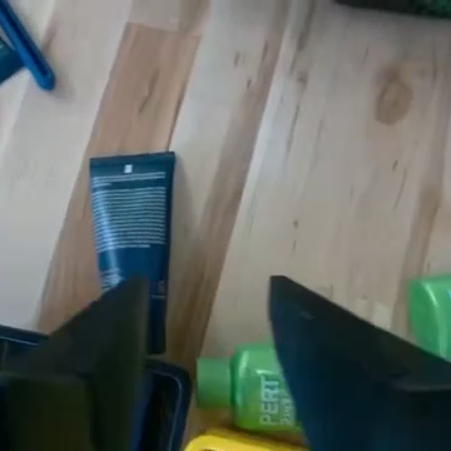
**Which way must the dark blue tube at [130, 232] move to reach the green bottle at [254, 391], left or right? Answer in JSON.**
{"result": "right"}

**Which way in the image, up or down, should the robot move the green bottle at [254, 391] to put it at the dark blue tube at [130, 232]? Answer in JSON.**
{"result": "up"}

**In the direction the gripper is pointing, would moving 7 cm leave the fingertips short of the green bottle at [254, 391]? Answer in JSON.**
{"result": false}

